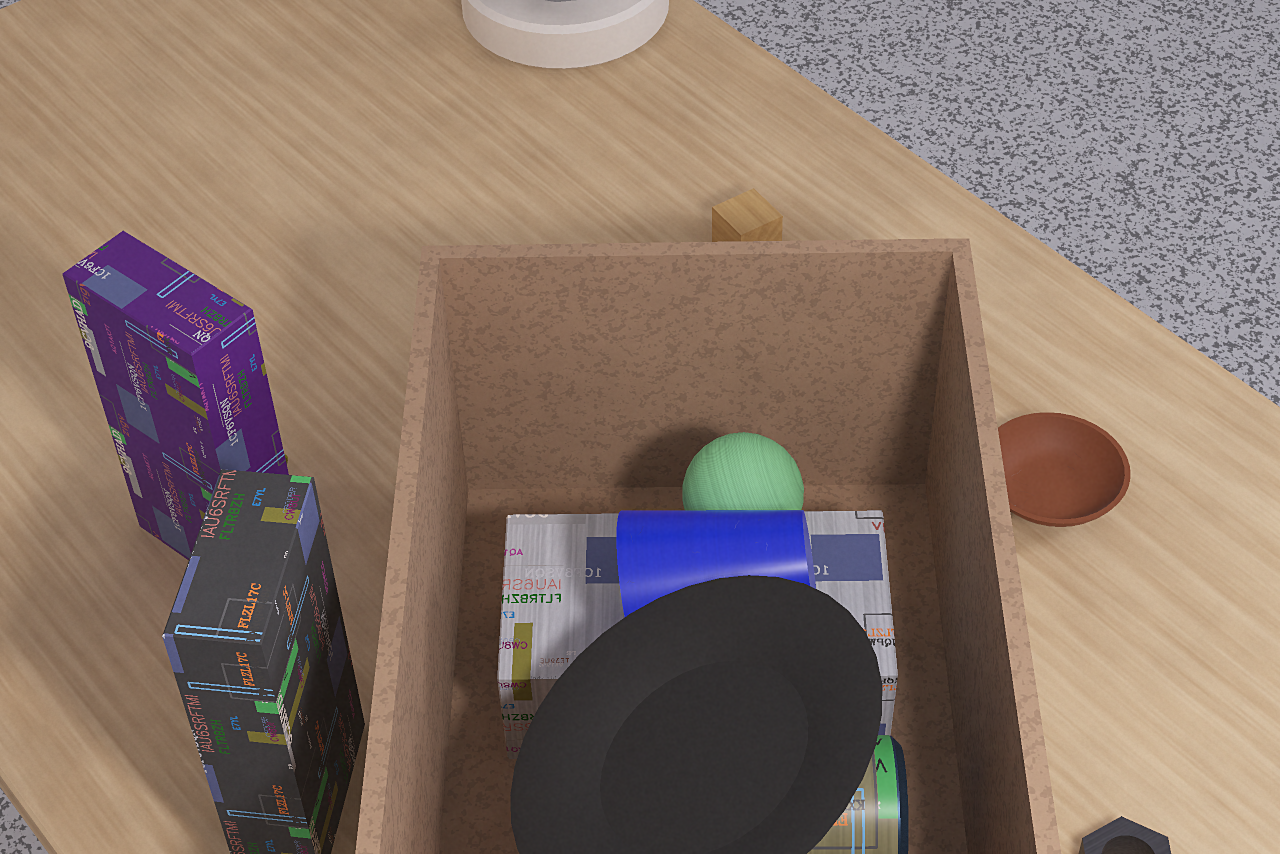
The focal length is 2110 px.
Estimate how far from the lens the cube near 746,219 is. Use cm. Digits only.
122.3
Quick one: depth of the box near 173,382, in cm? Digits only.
97.2
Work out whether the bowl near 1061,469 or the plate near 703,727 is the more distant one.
bowl
